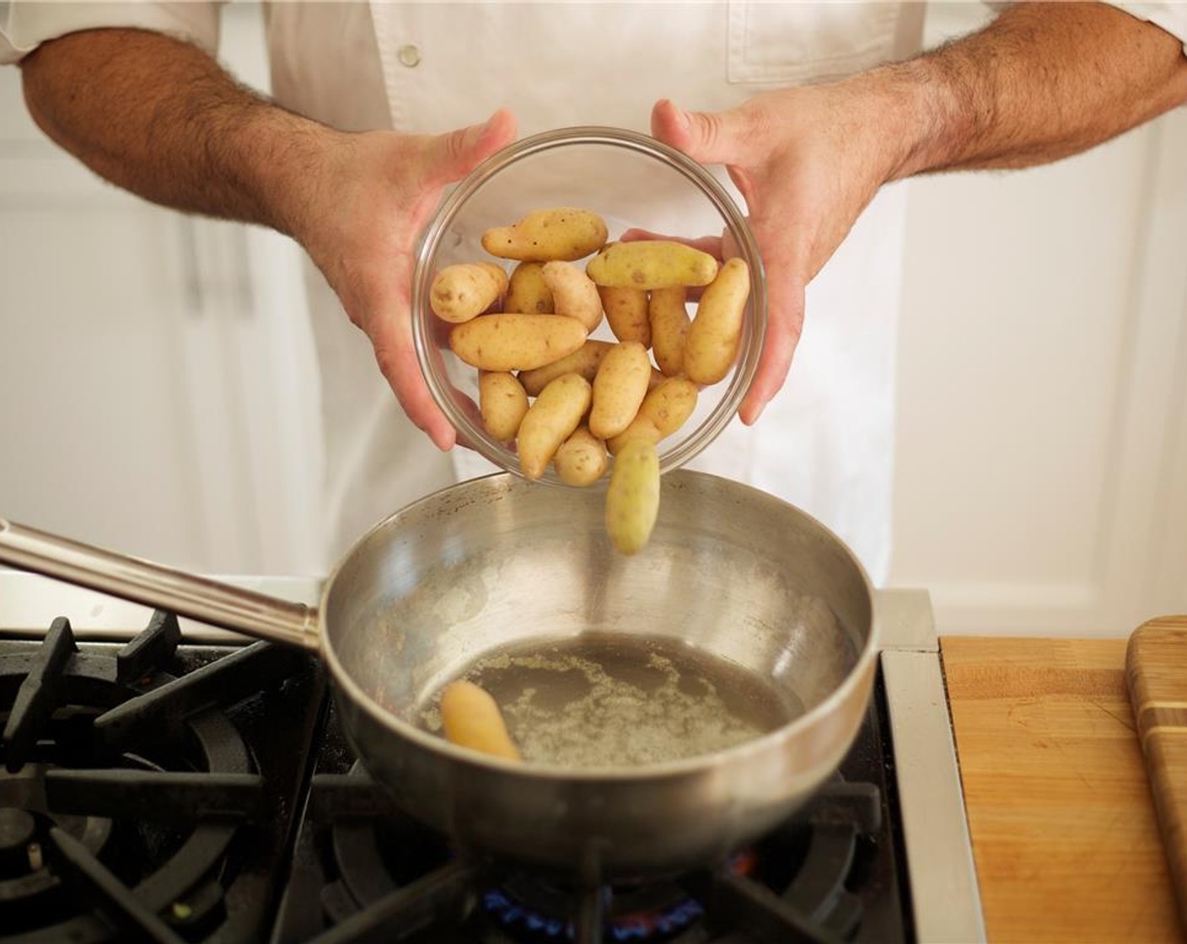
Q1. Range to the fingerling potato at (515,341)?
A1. It's roughly 102.9 centimetres from the lens.

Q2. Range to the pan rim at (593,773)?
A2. It's roughly 78.3 centimetres from the lens.

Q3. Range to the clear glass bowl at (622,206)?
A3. It's roughly 124.7 centimetres from the lens.

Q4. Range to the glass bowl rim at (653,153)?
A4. It's roughly 100.7 centimetres from the lens.

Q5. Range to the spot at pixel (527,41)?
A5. It's roughly 124.2 centimetres from the lens.

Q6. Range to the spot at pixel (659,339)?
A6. It's roughly 106.2 centimetres from the lens.

